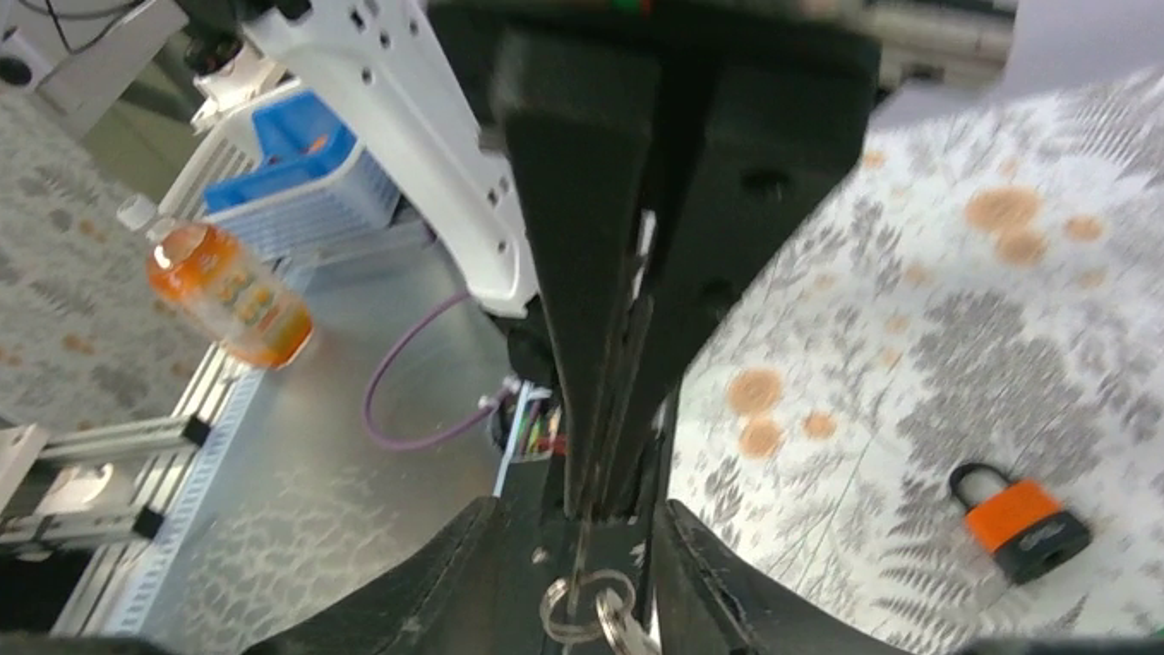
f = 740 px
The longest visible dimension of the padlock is 7 cm.
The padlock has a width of 4 cm.
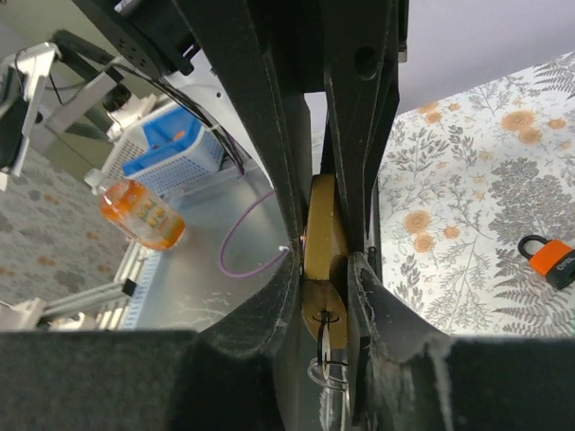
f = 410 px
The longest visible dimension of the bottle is 20 cm.
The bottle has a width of 9 cm.
